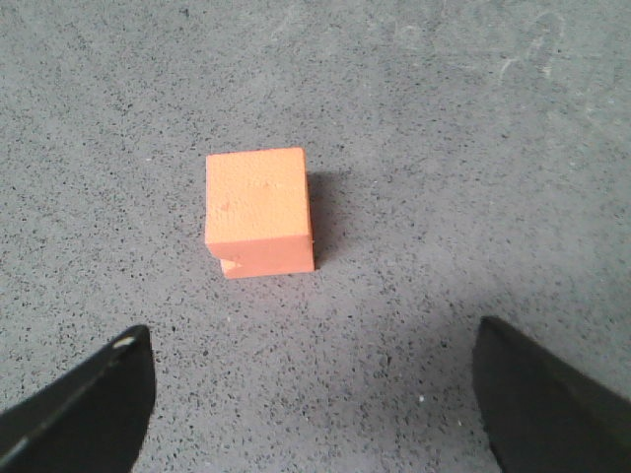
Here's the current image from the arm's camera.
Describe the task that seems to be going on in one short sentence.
The gripper seems to be positioned to pick up the orange cube.

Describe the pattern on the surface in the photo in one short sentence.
The grey surface is covered in small speckles, some dark and some light.

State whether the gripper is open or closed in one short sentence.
The gripper is open, with its two dark fingers apart.

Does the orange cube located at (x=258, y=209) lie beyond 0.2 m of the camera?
yes

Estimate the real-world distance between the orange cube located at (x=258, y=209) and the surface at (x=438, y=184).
0.143 m

